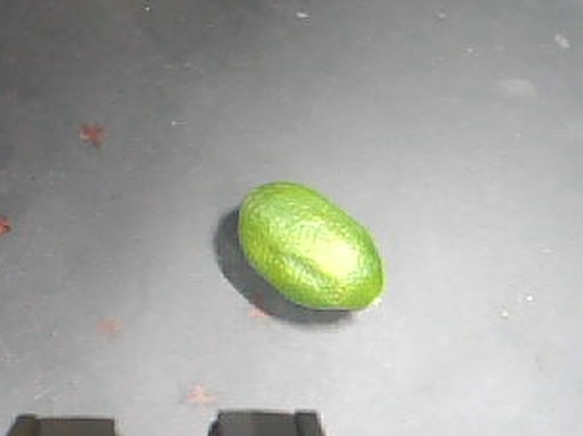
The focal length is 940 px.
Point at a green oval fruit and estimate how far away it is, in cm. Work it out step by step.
Pixel: (299, 241)
Edge pixels: (245, 201), (375, 299)
Size in pixels = sqrt((375 - 245)**2 + (299 - 201)**2) = 163 px
True size ~ 8.1 cm
Distance from the camera = focal length * true size / size in pixels = 940 * 8.1 / 163 = 46.7 cm
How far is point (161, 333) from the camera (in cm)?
49.0
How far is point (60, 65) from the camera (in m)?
0.534
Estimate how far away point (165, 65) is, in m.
0.540
